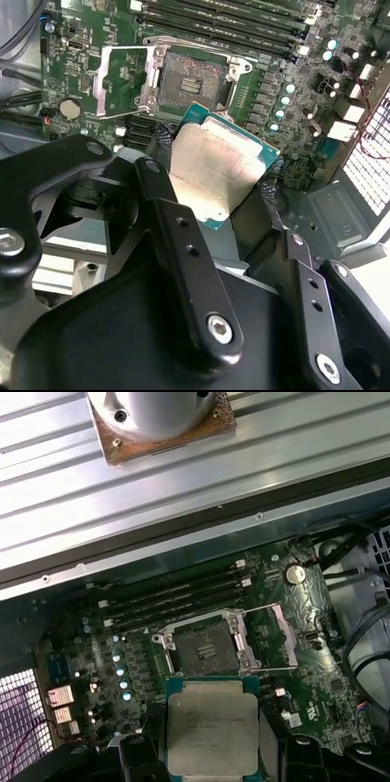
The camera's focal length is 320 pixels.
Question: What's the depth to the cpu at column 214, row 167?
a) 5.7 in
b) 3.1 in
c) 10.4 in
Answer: a

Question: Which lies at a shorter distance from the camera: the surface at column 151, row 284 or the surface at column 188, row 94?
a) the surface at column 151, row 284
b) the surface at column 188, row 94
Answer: a

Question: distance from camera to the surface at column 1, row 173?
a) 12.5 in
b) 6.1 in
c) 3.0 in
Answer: c

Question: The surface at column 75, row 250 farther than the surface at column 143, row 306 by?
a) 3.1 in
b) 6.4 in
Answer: b

